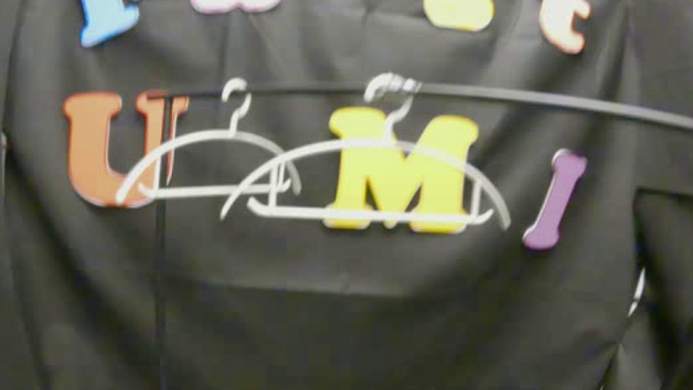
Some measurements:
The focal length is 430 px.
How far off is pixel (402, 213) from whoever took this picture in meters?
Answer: 0.918 metres
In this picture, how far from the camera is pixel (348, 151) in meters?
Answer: 0.875 metres
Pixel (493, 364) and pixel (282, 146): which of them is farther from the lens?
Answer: pixel (493, 364)
